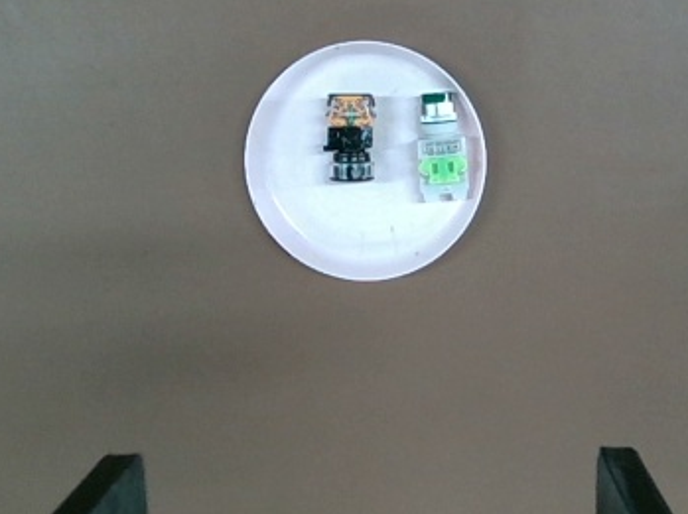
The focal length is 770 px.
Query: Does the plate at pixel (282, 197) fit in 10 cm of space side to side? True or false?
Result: false
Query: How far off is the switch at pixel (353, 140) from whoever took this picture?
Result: about 57.2 cm
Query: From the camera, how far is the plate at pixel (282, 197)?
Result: about 60.3 cm
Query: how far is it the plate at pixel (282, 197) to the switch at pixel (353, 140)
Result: about 7.9 cm
